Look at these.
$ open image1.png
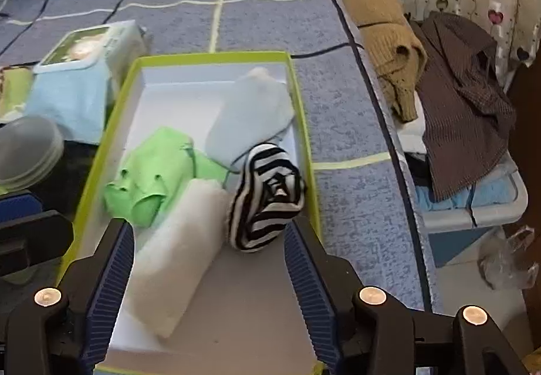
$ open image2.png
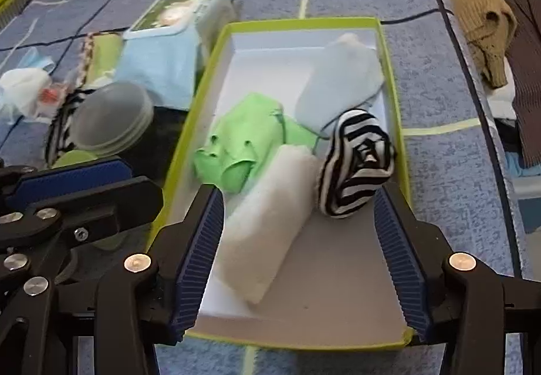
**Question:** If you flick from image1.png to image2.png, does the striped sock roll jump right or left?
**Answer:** right

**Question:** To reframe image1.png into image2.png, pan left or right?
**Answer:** left

